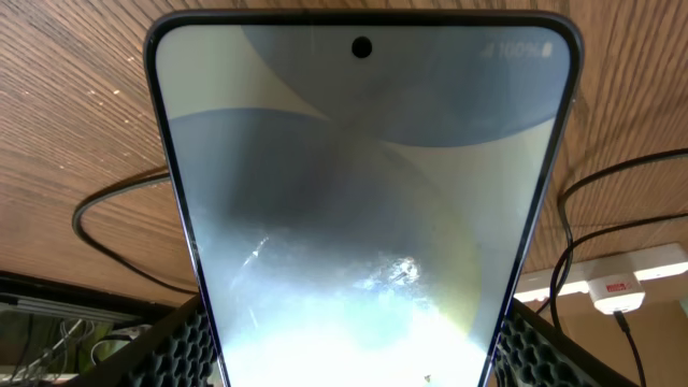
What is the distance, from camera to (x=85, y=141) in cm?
18.4

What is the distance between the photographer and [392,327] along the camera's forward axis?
89 mm

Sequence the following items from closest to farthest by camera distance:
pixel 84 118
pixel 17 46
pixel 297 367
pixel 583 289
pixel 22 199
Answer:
pixel 297 367 < pixel 17 46 < pixel 84 118 < pixel 22 199 < pixel 583 289

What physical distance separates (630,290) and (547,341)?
43.4cm

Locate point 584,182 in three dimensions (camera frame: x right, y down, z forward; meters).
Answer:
(0.164, -0.008, 0.238)

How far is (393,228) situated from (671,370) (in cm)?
93.1

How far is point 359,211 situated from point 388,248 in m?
0.012

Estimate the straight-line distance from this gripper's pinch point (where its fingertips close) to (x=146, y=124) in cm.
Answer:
14.6

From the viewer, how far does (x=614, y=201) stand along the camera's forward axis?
29.1cm

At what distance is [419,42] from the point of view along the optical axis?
58 millimetres

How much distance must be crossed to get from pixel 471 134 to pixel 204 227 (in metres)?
0.059

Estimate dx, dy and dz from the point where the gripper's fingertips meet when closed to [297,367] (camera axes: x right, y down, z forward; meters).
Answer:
(-0.012, 0.014, 0.001)

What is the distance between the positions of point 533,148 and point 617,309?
470 millimetres

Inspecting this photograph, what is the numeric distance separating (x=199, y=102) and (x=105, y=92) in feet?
0.417

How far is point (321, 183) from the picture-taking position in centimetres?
7.1

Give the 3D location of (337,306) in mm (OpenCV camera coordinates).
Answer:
(-2, 28, 87)

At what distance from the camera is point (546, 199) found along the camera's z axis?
280 millimetres

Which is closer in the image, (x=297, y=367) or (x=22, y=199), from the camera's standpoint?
(x=297, y=367)

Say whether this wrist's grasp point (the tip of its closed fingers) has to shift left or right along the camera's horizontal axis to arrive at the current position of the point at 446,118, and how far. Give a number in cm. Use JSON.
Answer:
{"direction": "right", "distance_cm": 2.0}

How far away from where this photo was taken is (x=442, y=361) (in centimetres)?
9.4

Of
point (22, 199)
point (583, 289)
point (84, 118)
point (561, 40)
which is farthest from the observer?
point (583, 289)

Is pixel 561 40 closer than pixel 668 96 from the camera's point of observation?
Yes

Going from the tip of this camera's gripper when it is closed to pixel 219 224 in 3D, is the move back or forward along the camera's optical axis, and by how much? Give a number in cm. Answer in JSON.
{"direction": "back", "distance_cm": 1.9}

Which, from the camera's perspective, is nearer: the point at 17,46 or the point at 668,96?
the point at 17,46

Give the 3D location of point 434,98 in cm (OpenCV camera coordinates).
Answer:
(1.6, -1.7, 6.3)

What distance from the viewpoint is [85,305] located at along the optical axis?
380 mm

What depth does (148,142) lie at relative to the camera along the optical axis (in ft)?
0.617
